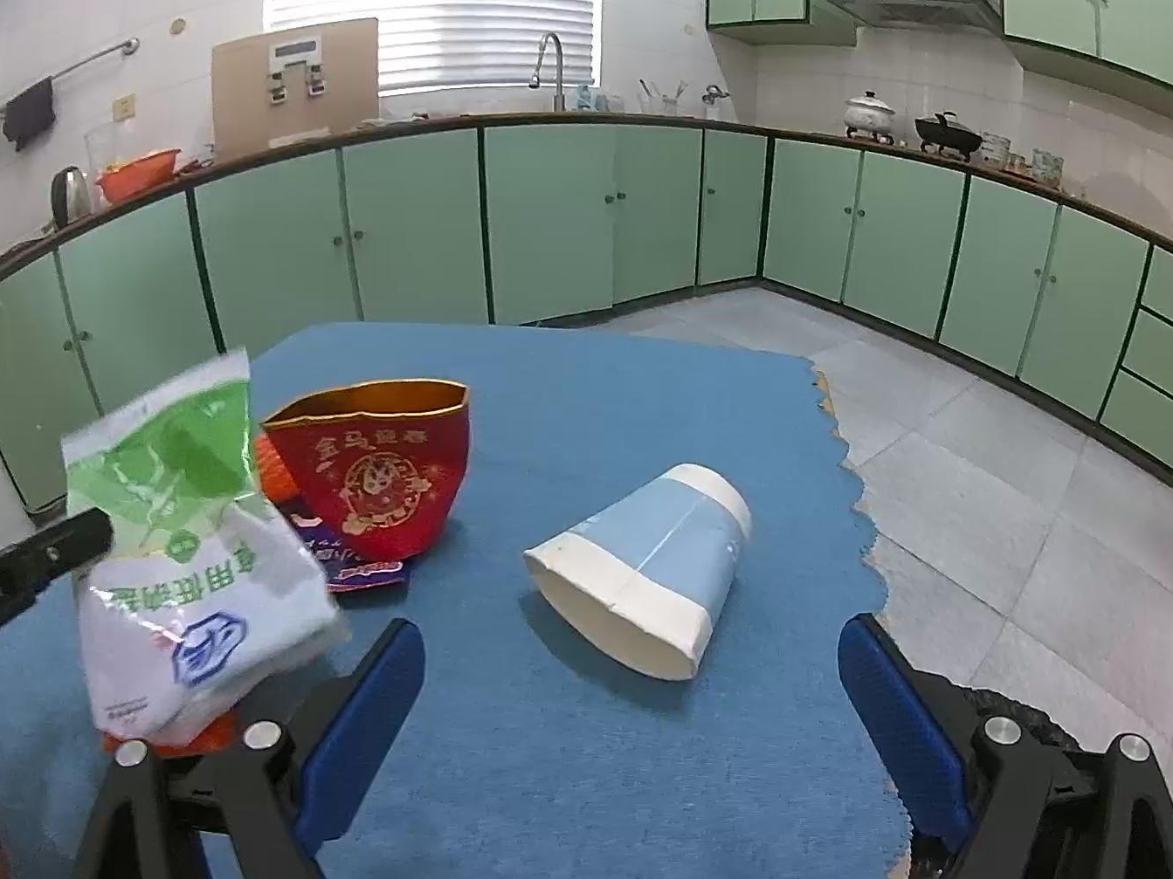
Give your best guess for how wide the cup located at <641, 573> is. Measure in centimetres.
roughly 8.0 cm
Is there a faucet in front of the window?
Yes, there is.
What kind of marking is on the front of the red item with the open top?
Gold characters and a round emblem
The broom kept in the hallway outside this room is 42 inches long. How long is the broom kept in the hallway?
The broom in the hallway is 42 inches long.
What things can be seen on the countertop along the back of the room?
The countertop holds a kettle, an orange bowl, a large tan board, a faucet, a white pot, a black pan and some glasses or jars.
